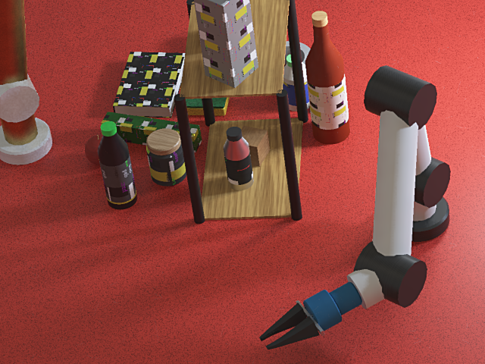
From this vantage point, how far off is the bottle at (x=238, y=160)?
Roughly 4.26 m.
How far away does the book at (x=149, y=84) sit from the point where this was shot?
It's roughly 4.55 m from the lens.
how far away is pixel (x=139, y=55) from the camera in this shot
Depth: 4.63 m.
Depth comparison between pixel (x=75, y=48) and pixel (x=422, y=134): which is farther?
Pixel (x=75, y=48).
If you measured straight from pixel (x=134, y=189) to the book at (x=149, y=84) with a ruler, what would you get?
The distance is about 0.33 m.
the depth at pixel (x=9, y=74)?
Looks like 4.32 m.
